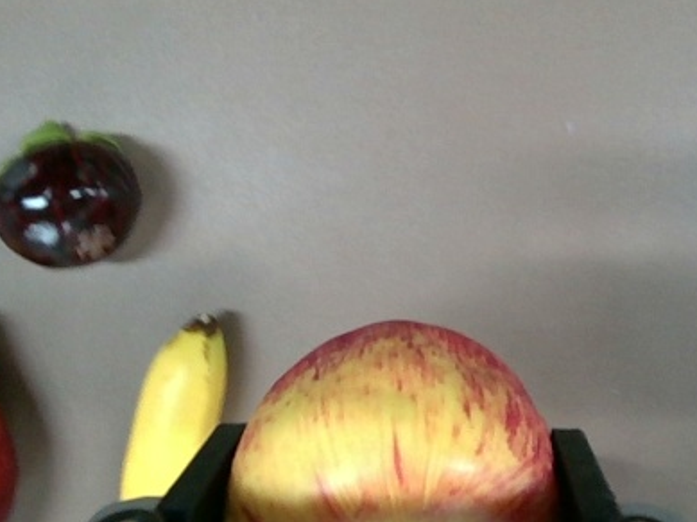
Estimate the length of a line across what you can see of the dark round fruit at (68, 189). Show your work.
Actual size ~ 6.1 cm
Edge pixels: (50, 268), (81, 134)
Apparent size = sqrt((81 - 50)**2 + (268 - 134)**2) = 138 px
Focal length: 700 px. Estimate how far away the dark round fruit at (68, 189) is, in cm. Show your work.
Depth = focal length * actual size / apparent size = 700 * 6.1 / 138 = 30.9 cm
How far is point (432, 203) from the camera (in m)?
0.344
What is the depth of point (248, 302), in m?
0.348
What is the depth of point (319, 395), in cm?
12.6
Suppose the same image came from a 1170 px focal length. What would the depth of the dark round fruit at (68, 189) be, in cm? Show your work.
Depth = focal length * actual size / apparent size = 1170 * 6.1 / 138 = 51.7 cm
